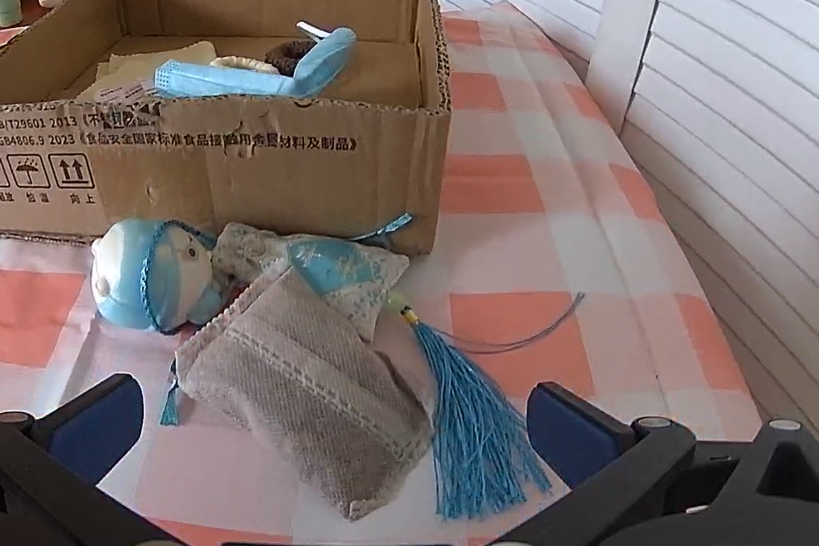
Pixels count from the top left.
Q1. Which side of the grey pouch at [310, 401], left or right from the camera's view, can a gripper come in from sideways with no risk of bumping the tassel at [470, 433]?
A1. left

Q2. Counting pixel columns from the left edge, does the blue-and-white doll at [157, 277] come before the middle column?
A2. yes

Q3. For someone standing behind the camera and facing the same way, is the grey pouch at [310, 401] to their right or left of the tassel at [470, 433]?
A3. left

